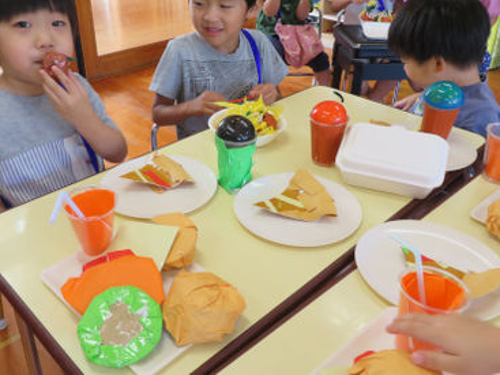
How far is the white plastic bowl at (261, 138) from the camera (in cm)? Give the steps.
Opposite edges: (208, 124), (285, 131)
Actual size ≈ 20.1 cm
Apparent size = √((285 − 208)² + (131 − 124)²) = 77 px
Focal length ≈ 460 px
Depth = focal length × actual size ÷ apparent size = 460 × 20.1 ÷ 77 = 120.1 cm
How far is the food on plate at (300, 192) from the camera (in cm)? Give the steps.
Opposite edges: (255, 205), (335, 206)
Actual size ≈ 15.5 cm
Apparent size = √((335 − 255)² + (206 − 205)²) = 80 px
Depth = focal length × actual size ÷ apparent size = 460 × 15.5 ÷ 80 = 89.1 cm
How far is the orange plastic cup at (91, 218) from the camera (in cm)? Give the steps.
Opposite edges: (91, 187), (91, 257)
Actual size ≈ 11.9 cm
Apparent size = 257 − 187 = 70 px
Depth = focal length × actual size ÷ apparent size = 460 × 11.9 ÷ 70 = 78.2 cm
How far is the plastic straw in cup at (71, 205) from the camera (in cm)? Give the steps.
Opposite edges: (50, 216), (85, 216)
Actual size ≈ 5.8 cm
Apparent size = 85 − 50 = 35 px
Depth = focal length × actual size ÷ apparent size = 460 × 5.8 ÷ 35 = 76.2 cm
